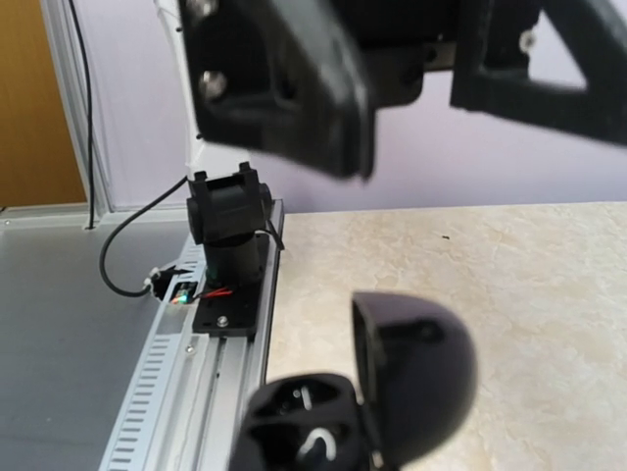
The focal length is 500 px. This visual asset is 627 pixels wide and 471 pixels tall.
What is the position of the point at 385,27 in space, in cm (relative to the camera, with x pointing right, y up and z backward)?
(2.3, 6.2, -14.1)

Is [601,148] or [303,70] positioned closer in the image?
[303,70]

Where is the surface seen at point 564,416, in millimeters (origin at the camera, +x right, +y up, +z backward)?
(226, -159, -398)

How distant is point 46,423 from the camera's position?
421 millimetres

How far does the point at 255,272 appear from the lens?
0.583 metres

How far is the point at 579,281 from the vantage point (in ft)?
1.847

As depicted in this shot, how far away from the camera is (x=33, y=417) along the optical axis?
0.427 metres

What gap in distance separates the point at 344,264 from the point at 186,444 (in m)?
0.306

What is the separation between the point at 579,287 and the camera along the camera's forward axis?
21.71 inches

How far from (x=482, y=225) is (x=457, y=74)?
57.9 centimetres

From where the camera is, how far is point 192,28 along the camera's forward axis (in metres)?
0.112

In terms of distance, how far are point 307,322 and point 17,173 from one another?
63.4cm

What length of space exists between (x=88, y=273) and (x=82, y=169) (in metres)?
0.195

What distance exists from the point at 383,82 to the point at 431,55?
0.022 m

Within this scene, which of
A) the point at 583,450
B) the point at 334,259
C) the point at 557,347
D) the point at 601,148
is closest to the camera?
the point at 583,450

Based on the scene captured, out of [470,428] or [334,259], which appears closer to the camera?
[470,428]

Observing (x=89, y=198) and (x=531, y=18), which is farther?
(x=89, y=198)

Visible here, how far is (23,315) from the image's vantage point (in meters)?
0.564

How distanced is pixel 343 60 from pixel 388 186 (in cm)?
72.8

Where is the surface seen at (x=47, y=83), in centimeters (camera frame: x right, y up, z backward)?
(-42.0, 24.4, -73.1)

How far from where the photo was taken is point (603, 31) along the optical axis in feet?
0.277

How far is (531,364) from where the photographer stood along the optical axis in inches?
17.97

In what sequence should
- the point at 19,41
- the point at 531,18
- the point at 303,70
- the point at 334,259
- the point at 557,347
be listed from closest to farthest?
the point at 303,70
the point at 531,18
the point at 557,347
the point at 334,259
the point at 19,41
